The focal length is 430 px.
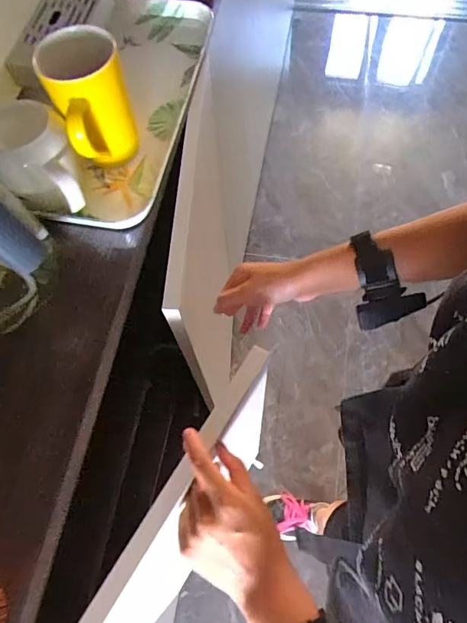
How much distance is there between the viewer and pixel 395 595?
0.23 meters

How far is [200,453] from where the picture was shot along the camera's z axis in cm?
38.0

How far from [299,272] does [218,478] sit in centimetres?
22.2

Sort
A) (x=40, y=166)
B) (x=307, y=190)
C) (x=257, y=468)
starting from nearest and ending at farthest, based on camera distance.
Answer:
(x=40, y=166) < (x=257, y=468) < (x=307, y=190)

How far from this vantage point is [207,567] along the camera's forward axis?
357 mm

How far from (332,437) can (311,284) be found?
39.68 inches

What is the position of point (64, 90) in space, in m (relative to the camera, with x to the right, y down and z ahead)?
(-0.158, -0.207, 0.401)

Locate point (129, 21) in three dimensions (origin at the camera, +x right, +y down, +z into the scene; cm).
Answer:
(-15.2, -42.7, 63.0)

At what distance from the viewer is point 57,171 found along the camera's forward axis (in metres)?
0.41

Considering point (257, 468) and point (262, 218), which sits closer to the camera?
point (257, 468)

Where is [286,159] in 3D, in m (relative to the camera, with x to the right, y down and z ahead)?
(0.213, -0.606, 1.710)

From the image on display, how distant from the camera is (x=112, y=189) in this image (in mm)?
486

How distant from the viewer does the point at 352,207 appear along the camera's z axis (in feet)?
5.14

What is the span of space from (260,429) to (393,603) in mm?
1121

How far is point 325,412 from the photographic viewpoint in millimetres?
1371

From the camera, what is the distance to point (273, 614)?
13.18 inches

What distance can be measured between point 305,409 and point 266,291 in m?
0.99

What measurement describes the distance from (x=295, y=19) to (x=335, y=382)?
1637 mm

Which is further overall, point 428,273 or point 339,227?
point 339,227

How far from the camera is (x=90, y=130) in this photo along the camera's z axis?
17.22 inches

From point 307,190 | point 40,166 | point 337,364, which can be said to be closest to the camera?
point 40,166

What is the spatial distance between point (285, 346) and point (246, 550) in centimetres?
113.9

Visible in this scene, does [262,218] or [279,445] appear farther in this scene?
[262,218]
